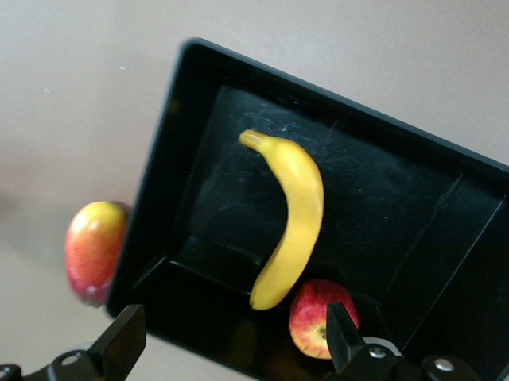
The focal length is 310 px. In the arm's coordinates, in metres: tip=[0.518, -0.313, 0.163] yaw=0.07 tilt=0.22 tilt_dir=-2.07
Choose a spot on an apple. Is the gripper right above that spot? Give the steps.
Apple: pixel (316, 293)
Spot straight below the gripper: (266, 208)
Offset right in the picture ≈ 0.052 m
Offset up in the picture ≈ -0.072 m
Picture right, in the arm's axes = (cos(yaw), sin(yaw)) = (cos(0.07), sin(0.07)) = (0.998, 0.070)
Picture up, in the arm's axes = (-sin(yaw), cos(yaw)) = (-0.070, 0.998)
Move = offset right * picture right + offset up * picture up = 0.052 * (0.998, 0.070) + (-0.072) * (-0.070, 0.998) = (0.057, -0.068) m
Goal = tip + move = (0.518, -0.313) + (0.057, -0.068) = (0.575, -0.381) m
Distance to move = sqrt(0.057^2 + (-0.068)^2) = 0.089 m
Lined up (within 0.02 m)? 0.089 >= 0.02, so no
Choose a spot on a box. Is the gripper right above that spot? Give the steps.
Box: pixel (414, 237)
Spot straight below the gripper: (266, 208)
Offset right in the picture ≈ 0.154 m
Offset up in the picture ≈ -0.029 m
Picture right, in the arm's axes = (cos(yaw), sin(yaw)) = (cos(0.07), sin(0.07)) = (0.998, 0.070)
Picture up, in the arm's axes = (-sin(yaw), cos(yaw)) = (-0.070, 0.998)
Move = offset right * picture right + offset up * picture up = 0.154 * (0.998, 0.070) + (-0.029) * (-0.070, 0.998) = (0.156, -0.018) m
Goal = tip + move = (0.518, -0.313) + (0.156, -0.018) = (0.674, -0.331) m
Distance to move = sqrt(0.156^2 + (-0.018)^2) = 0.157 m
Lined up (within 0.02 m)? 0.157 >= 0.02, so no
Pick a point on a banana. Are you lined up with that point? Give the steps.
Banana: pixel (294, 168)
Spot straight below the gripper: (266, 208)
Offset right in the picture ≈ 0.029 m
Offset up in the picture ≈ 0.050 m
Picture right, in the arm's axes = (cos(yaw), sin(yaw)) = (cos(0.07), sin(0.07)) = (0.998, 0.070)
Picture up, in the arm's axes = (-sin(yaw), cos(yaw)) = (-0.070, 0.998)
Move = offset right * picture right + offset up * picture up = 0.029 * (0.998, 0.070) + 0.050 * (-0.070, 0.998) = (0.025, 0.052) m
Goal = tip + move = (0.518, -0.313) + (0.025, 0.052) = (0.543, -0.261) m
Distance to move = sqrt(0.025^2 + 0.052^2) = 0.058 m
Lined up (within 0.02 m)? 0.058 >= 0.02, so no
